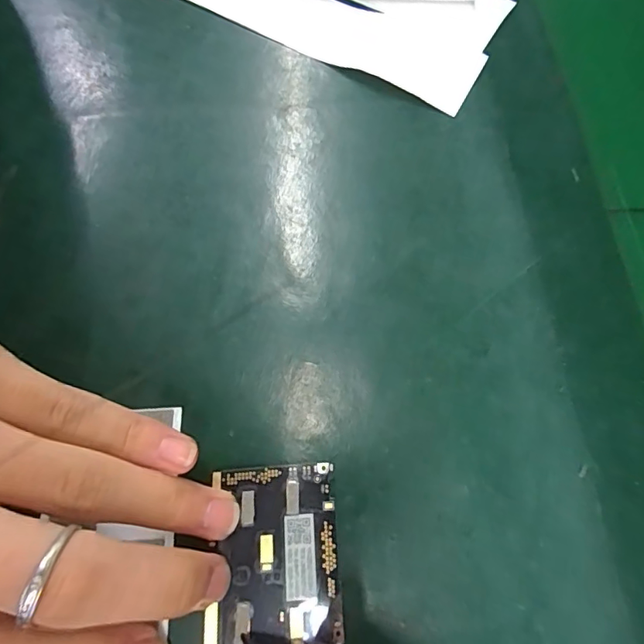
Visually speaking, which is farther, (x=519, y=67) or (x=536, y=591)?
(x=519, y=67)

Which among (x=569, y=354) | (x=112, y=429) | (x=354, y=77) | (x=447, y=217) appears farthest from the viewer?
(x=354, y=77)

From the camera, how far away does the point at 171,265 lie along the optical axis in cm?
20.1

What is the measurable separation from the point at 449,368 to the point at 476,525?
2.23 inches

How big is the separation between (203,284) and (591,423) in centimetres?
16.6

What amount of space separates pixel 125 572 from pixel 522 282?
0.566 ft

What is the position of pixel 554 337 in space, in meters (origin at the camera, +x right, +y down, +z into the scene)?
(0.096, 0.006, 0.183)

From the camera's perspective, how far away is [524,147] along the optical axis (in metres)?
0.209

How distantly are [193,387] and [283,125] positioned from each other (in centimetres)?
13.3

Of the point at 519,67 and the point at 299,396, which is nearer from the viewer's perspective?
the point at 299,396

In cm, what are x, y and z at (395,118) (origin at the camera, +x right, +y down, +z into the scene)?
(3.8, -10.3, 22.0)

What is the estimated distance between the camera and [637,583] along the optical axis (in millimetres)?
156

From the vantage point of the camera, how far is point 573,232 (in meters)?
0.196

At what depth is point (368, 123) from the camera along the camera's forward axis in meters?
0.218

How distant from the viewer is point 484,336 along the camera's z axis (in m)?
0.187

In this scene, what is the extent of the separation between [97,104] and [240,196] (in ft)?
0.316

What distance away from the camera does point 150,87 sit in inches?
9.14

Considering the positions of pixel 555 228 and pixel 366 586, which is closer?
pixel 366 586

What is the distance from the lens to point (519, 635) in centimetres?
15.7

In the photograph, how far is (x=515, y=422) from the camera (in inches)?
6.96

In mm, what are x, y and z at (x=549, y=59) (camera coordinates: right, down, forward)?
(123, -141, 226)

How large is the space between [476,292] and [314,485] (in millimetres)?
102

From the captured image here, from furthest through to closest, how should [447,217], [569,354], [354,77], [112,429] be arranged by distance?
[354,77] → [447,217] → [569,354] → [112,429]
